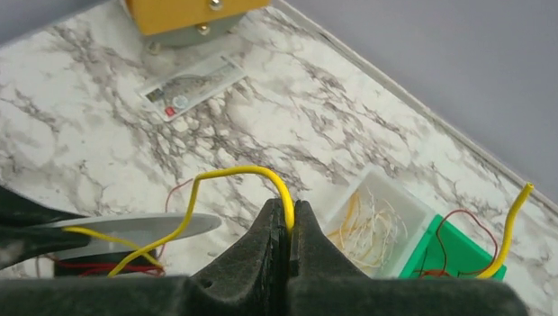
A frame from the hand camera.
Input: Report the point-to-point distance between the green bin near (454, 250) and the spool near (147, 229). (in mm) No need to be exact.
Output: 438
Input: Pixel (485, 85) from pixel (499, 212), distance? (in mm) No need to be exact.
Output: 224
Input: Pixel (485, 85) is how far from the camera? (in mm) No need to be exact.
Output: 646
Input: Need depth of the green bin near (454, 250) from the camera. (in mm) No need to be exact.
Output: 545
